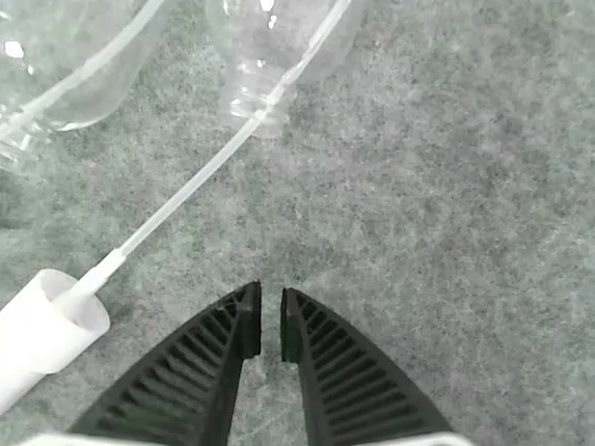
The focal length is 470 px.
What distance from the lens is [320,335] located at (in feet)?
0.365

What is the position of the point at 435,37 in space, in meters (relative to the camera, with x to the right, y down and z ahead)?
(0.042, -0.057, 0.144)

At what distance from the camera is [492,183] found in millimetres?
139

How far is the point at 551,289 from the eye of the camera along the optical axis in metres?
0.136

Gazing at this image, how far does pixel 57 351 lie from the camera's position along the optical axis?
0.408ft

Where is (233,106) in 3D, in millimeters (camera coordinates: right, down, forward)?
(-20, -35, 143)

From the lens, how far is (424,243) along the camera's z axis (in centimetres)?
13.8

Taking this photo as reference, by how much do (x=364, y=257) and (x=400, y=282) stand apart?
13 mm

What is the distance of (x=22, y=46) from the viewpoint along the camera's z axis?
0.477 ft

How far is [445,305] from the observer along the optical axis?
0.445ft

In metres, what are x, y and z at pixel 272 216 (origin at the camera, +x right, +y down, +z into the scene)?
(-0.007, -0.002, 0.139)

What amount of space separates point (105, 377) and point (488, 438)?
0.110 meters

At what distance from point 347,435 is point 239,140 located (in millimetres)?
90

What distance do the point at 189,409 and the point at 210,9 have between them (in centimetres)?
11.6

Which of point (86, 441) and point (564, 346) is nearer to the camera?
point (86, 441)

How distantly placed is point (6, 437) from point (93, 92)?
0.338 ft

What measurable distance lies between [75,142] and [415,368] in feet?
0.396

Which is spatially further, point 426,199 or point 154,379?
point 426,199

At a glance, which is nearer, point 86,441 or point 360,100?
point 86,441

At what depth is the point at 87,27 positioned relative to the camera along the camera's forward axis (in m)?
0.146

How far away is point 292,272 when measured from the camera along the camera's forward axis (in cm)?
13.7
